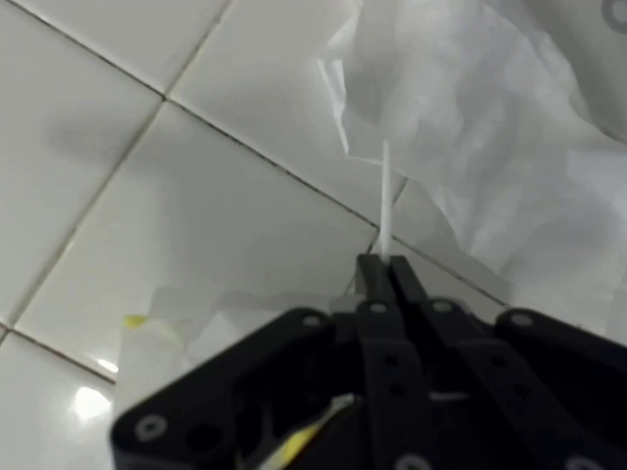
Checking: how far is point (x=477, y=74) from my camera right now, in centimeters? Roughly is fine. I'd say 23 cm.
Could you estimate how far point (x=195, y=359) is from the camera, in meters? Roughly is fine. Around 0.19 m.
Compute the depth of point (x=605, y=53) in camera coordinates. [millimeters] It's 265 mm away.
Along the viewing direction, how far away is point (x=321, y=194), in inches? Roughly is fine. The depth is 8 in.
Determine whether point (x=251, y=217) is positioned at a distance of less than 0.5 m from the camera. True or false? true
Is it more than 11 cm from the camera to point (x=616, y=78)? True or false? true
